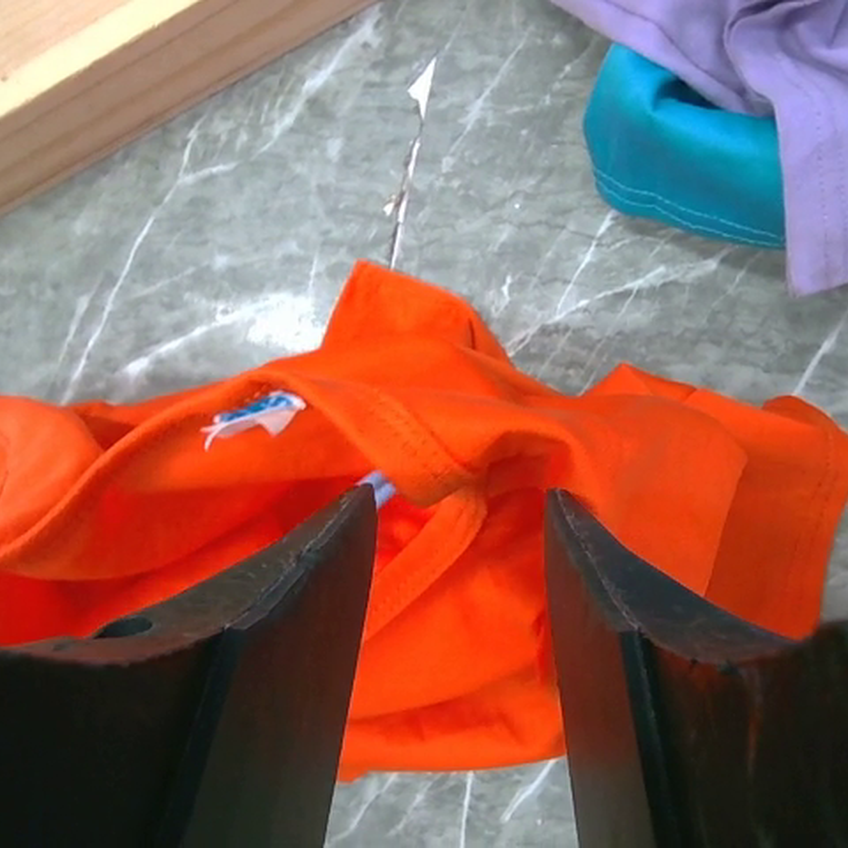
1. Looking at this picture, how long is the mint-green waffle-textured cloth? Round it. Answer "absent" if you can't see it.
absent
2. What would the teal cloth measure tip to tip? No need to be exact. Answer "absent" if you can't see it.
80 millimetres
